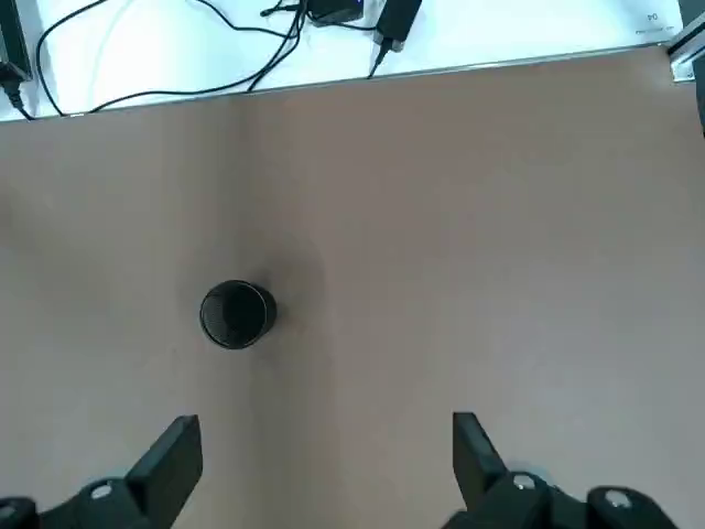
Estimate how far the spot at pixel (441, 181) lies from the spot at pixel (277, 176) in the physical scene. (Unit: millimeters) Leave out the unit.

258

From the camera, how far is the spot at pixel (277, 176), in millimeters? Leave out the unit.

667

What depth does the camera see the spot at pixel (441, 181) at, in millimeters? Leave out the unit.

671

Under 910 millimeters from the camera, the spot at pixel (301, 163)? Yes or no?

yes

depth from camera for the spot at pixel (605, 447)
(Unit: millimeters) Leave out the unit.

646

